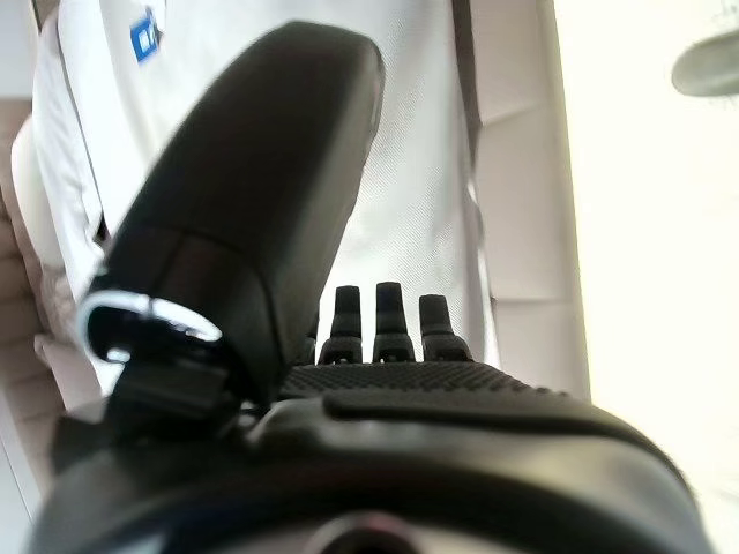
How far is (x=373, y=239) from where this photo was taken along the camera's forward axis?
350 millimetres

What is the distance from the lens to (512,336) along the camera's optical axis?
1.423 ft

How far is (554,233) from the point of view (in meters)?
0.405

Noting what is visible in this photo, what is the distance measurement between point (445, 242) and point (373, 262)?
0.097m

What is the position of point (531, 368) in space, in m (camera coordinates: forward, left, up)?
(0.431, -0.233, -0.116)

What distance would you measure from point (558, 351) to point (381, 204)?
280 mm

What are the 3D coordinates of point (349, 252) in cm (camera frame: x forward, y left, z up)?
(35.0, -0.7, 2.3)

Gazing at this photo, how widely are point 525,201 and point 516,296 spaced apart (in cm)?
11.2

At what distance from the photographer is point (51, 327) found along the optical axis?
1655mm

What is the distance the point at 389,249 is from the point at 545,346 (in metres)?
0.234

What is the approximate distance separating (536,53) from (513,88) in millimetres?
46

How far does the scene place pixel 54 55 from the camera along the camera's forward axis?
0.980m

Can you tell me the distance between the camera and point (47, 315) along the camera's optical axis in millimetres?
1643

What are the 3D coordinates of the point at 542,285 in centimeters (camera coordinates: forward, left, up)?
(41.2, -23.5, -1.3)

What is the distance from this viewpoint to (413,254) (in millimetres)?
365

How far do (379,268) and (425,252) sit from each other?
0.057 meters

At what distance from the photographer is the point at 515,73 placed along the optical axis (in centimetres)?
38.9

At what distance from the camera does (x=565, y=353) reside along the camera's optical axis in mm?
417
